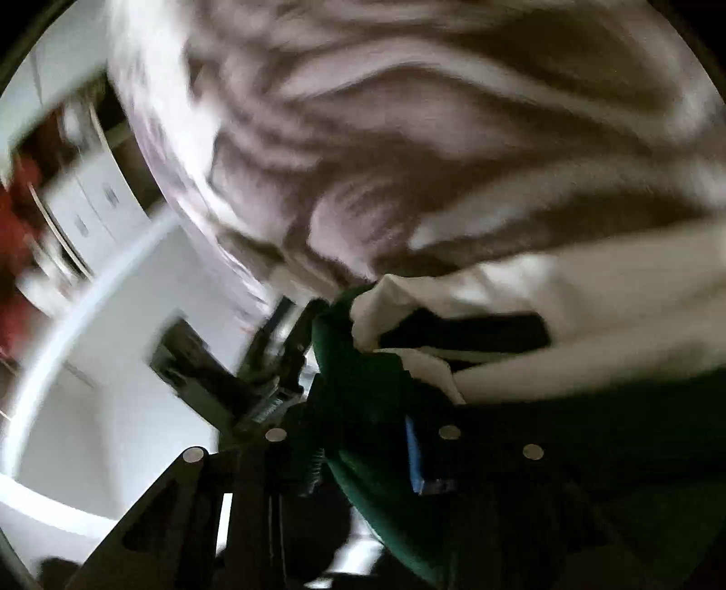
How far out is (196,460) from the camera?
0.221 feet

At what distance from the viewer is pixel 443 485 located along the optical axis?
6.1 cm

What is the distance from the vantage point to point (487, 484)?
0.056m

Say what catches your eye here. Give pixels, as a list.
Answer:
- blanket (453,159)
- green cloth (363,376)

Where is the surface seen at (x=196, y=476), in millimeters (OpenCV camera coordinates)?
(-49, 49, 61)

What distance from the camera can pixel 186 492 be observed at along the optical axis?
0.178ft

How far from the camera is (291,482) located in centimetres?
6.7

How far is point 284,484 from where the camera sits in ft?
0.220

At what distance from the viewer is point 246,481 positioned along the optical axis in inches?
2.41

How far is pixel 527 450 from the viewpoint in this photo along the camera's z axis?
0.061 metres

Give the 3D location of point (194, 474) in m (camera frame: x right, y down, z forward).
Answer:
(-0.050, 0.049, 0.062)
